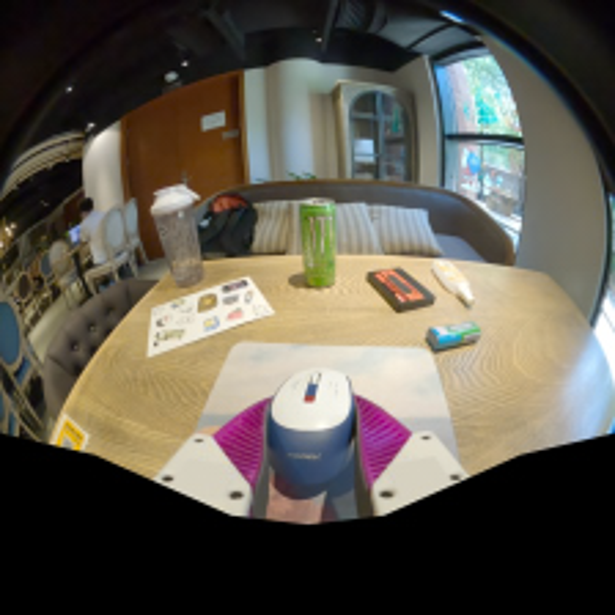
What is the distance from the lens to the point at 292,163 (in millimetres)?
2388

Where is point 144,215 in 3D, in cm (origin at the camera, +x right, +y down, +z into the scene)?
(-232.3, -129.7, 262.0)

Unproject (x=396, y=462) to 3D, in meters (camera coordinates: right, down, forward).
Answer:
(0.035, 0.062, 0.076)

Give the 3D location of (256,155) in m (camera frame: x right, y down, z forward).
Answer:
(-0.604, -1.790, 2.374)

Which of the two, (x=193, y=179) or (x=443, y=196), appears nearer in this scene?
(x=443, y=196)

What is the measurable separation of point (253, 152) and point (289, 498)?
9.916ft

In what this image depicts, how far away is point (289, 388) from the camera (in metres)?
0.14

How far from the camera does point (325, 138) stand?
2252 millimetres

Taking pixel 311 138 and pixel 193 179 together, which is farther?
pixel 193 179

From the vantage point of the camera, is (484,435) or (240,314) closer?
(484,435)

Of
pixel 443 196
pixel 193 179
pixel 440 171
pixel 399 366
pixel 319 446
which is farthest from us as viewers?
pixel 193 179

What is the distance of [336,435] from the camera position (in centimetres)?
11.4

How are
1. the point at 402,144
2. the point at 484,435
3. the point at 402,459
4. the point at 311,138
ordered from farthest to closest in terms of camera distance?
the point at 311,138 → the point at 402,144 → the point at 484,435 → the point at 402,459

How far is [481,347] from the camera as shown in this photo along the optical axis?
0.27 meters

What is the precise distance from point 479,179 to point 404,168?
3.496 ft

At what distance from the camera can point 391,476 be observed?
68 mm

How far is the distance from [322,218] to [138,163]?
3553 millimetres

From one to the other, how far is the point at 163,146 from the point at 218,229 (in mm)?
2436

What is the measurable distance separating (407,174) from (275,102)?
1752 mm

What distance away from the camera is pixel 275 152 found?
7.695 feet

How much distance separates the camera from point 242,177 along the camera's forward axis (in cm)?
257.3

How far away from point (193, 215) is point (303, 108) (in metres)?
2.63

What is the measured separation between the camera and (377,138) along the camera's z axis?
6.435 feet
